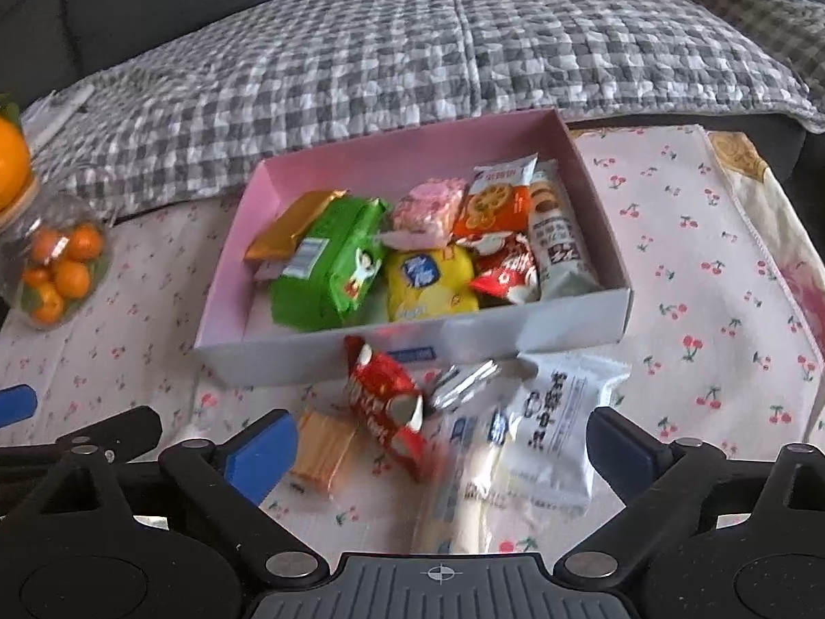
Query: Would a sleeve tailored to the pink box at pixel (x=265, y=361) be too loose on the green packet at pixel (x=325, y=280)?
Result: yes
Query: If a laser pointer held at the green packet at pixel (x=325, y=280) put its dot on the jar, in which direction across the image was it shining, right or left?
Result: left
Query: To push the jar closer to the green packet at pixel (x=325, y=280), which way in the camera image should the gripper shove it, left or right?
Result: right
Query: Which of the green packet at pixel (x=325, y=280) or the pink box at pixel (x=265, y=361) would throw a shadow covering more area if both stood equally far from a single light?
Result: the pink box
